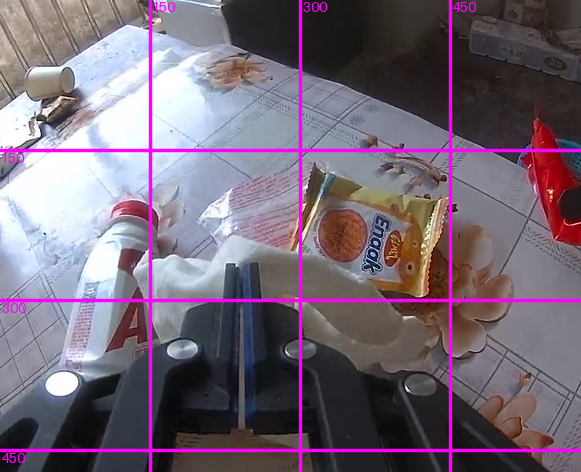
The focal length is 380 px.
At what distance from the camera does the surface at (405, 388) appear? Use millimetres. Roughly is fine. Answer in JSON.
{"value_mm": 72}
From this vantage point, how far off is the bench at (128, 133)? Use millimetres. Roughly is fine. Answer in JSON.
{"value_mm": 408}
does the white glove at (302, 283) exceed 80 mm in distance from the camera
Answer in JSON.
{"value": true}
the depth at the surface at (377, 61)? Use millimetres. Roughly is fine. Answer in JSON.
{"value_mm": 1238}
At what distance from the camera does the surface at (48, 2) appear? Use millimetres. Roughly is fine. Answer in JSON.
{"value_mm": 1420}
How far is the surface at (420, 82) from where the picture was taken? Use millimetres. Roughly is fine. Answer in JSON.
{"value_mm": 1140}
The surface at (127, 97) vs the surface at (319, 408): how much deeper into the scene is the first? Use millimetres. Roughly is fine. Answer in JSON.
{"value_mm": 396}
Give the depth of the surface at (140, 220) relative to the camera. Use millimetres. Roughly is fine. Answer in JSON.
{"value_mm": 272}
